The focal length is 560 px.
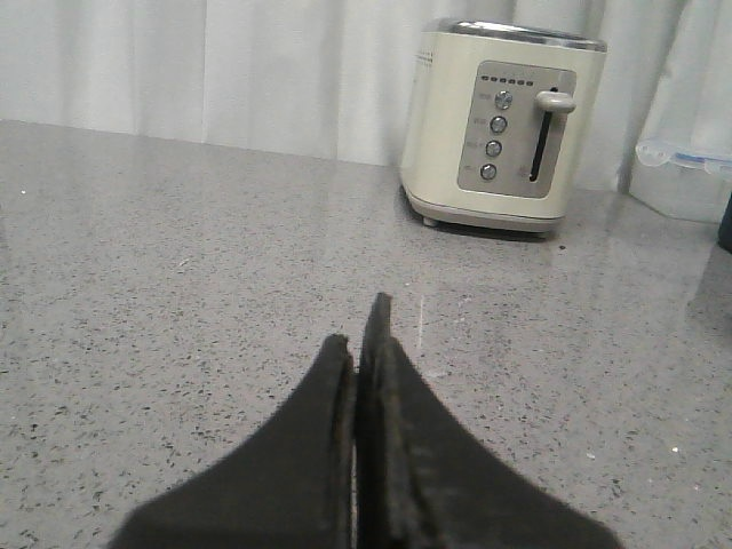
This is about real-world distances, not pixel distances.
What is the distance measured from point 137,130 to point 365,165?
302 mm

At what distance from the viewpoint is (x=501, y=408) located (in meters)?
0.277

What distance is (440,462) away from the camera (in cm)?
7.0

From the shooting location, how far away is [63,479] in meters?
0.207

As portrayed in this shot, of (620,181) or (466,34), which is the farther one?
(620,181)

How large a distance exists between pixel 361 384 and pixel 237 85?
0.675 m

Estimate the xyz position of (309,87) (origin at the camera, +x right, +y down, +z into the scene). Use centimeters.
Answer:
(-7.3, -21.1, 72.5)

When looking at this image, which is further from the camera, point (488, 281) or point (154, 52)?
point (154, 52)

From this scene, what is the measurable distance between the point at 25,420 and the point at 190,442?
0.068 metres

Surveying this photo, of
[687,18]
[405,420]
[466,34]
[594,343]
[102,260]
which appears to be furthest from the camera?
[687,18]

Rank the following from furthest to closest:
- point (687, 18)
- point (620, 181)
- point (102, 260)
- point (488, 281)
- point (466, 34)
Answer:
point (620, 181), point (687, 18), point (466, 34), point (488, 281), point (102, 260)

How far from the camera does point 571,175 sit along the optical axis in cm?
50.7

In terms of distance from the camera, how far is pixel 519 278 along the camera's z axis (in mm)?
438

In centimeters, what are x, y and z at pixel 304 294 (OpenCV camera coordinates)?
(-4.1, 2.8, 36.9)

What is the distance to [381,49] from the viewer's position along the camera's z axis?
0.712m

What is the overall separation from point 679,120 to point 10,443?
0.776 metres

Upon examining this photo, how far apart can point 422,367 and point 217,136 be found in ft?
1.783

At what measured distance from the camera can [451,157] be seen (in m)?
0.494

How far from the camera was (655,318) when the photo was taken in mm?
396

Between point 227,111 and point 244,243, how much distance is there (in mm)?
353

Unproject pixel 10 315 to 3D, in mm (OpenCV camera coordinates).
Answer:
(-192, 34, 307)

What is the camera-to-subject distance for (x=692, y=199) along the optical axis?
660 mm

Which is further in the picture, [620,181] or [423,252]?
[620,181]
